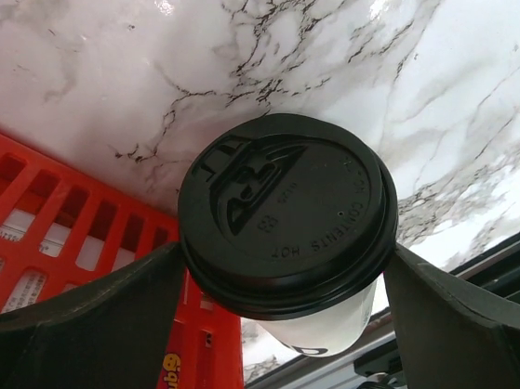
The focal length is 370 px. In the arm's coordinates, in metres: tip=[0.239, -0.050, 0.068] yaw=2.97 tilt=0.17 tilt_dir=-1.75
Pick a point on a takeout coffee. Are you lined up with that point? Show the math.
Takeout coffee: at (287, 207)
Spot straight below the gripper: (282, 247)
Offset right in the picture ≈ 0.002 m
Offset up in the picture ≈ 0.024 m
Picture right, in the arm's axes = (cos(yaw), sin(yaw)) = (cos(2.97), sin(2.97)) = (-0.985, 0.171)
Picture up, in the arm's axes = (-sin(yaw), cos(yaw)) = (-0.171, -0.985)
Move = offset right × picture right + offset up × picture up = 0.002 × (-0.985, 0.171) + 0.024 × (-0.171, -0.985) = (-0.006, -0.023) m
New position = tip + move = (0.239, -0.050) + (-0.006, -0.023) = (0.233, -0.073) m
Length of the move = √((-0.006)² + (-0.023)²) = 0.024 m
Lined up (within 0.02 m)? 0.024 ≥ 0.02, so no
